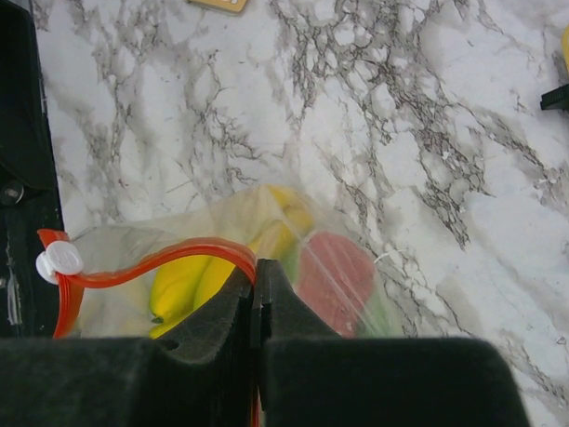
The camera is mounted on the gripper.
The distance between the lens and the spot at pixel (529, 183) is 0.367 m.
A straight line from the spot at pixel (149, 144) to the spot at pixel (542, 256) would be 0.401 m long.
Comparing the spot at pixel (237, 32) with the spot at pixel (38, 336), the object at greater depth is the spot at pixel (237, 32).
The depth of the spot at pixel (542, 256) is 0.348 m.
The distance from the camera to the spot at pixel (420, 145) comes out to 0.393 m.
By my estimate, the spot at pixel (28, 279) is 0.422 m from the camera.
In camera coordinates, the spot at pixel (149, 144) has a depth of 0.443 m.
